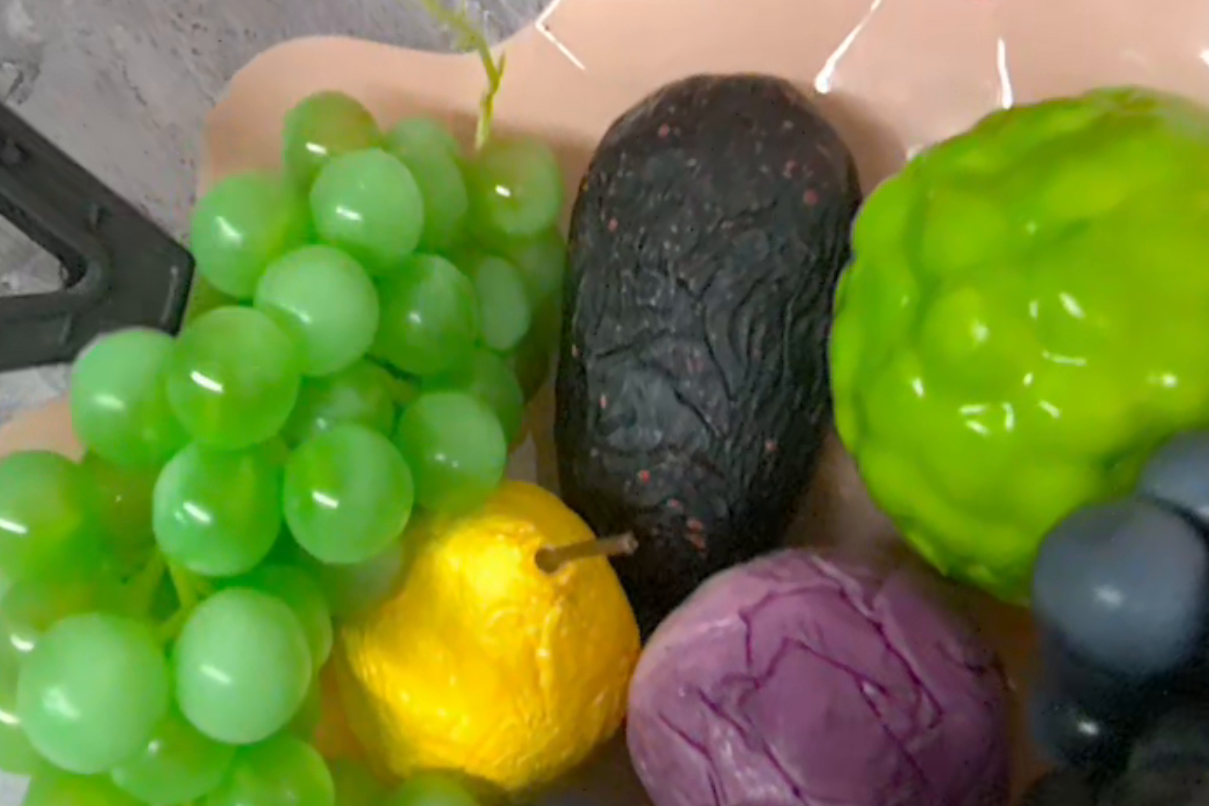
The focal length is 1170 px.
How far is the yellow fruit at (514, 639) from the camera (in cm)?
18.2
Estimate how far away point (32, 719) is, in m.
0.155
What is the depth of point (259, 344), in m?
0.166
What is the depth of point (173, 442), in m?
0.170
